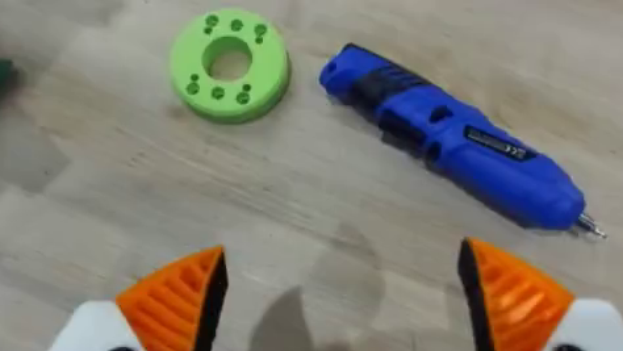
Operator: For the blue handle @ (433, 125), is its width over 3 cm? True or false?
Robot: True
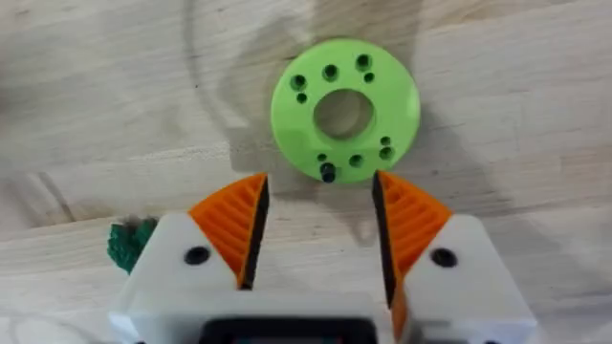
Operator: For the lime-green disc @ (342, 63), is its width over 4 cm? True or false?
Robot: True
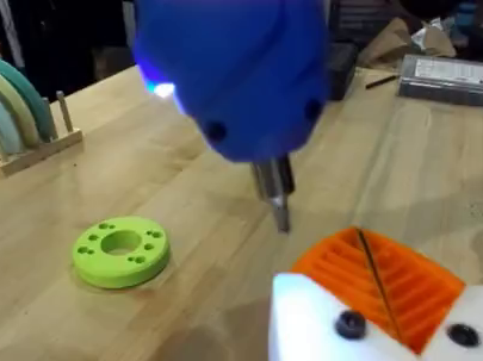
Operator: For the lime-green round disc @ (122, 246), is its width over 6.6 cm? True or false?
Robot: True
